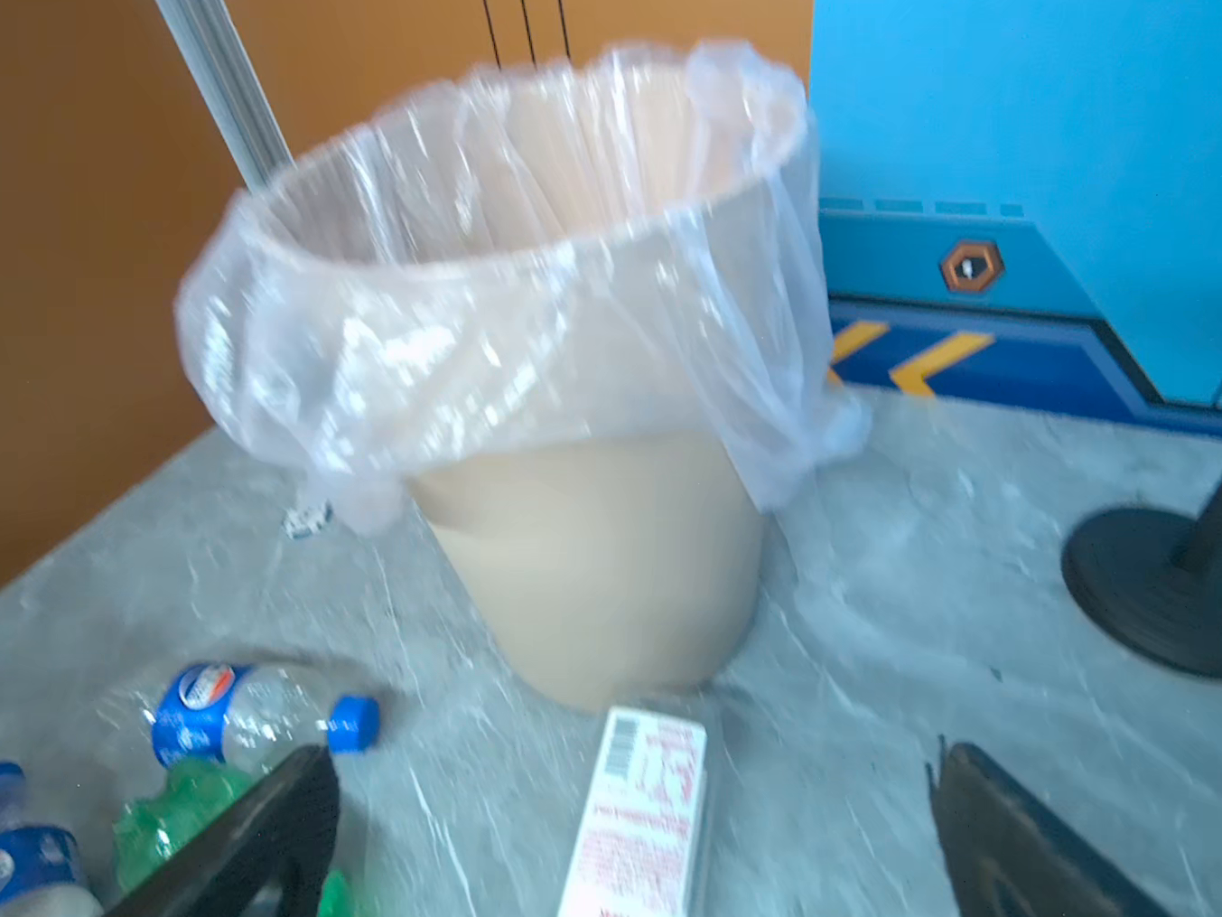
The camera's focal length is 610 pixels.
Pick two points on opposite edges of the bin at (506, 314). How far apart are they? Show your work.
Physical span ≈ 27.4 cm
Edge pixels: (358, 128), (796, 490)
Span in pixels = √((796 − 358)² + (490 − 128)²) = 568 px
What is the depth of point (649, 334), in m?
0.190
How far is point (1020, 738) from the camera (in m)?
0.332
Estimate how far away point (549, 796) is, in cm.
34.2
